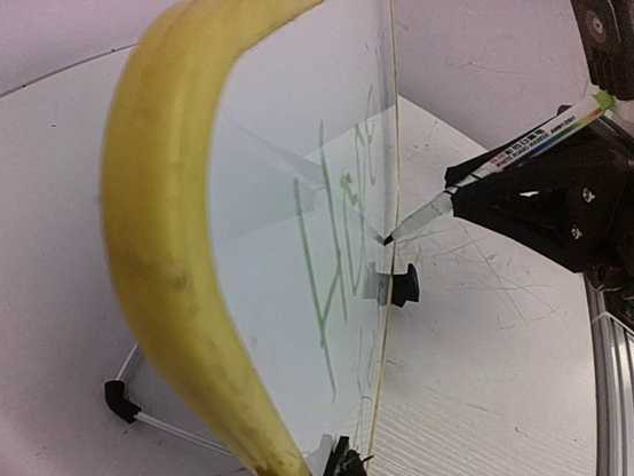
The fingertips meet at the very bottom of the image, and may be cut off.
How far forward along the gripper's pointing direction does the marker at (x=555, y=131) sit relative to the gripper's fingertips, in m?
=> 0.102 meters
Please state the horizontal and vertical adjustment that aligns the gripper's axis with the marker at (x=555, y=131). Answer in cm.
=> Right 10.9 centimeters / up 7.9 centimeters
